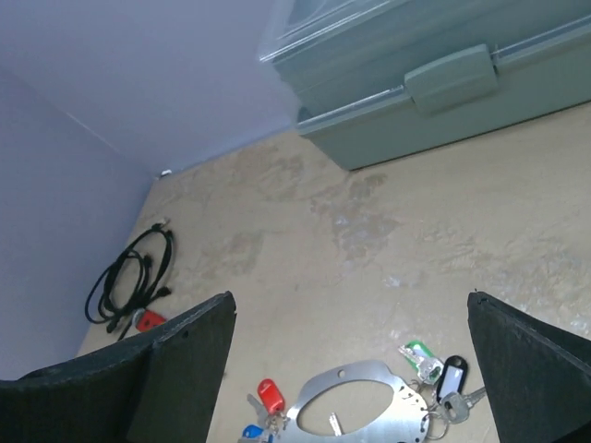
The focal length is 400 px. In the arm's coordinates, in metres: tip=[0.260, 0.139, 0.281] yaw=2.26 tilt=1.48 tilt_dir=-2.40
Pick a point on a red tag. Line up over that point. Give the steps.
Red tag: at (271, 397)
Spot straight below the gripper: (515, 426)
Error right in the picture: about -0.258 m
Error up in the picture: about 0.055 m
Picture right, in the arm's axes = (cos(yaw), sin(yaw)) = (cos(2.26), sin(2.26)) = (-0.636, 0.772)
Picture up, in the arm's axes = (-sin(yaw), cos(yaw)) = (-0.772, -0.636)
Move = error right * picture right + error up * picture up = -0.258 * (-0.636, 0.772) + 0.055 * (-0.772, -0.636) = (0.122, -0.234) m
Goal = tip + move = (0.260, 0.139) + (0.122, -0.234) = (0.382, -0.095) m
Distance to move = sqrt(0.122^2 + (-0.234)^2) = 0.264 m
Lined up before moving (within 0.02 m)? 0.264 >= 0.02, so no
